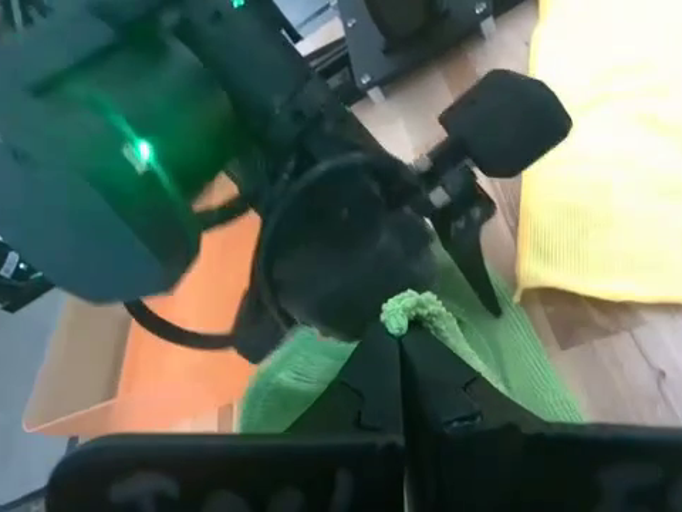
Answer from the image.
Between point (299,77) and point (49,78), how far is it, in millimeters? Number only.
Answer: 90
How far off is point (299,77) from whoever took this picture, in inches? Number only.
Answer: 7.1
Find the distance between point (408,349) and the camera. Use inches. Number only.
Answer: 3.4
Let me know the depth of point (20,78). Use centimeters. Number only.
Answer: 11.4
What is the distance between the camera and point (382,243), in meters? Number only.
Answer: 0.148
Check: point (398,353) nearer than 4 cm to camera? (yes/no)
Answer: no
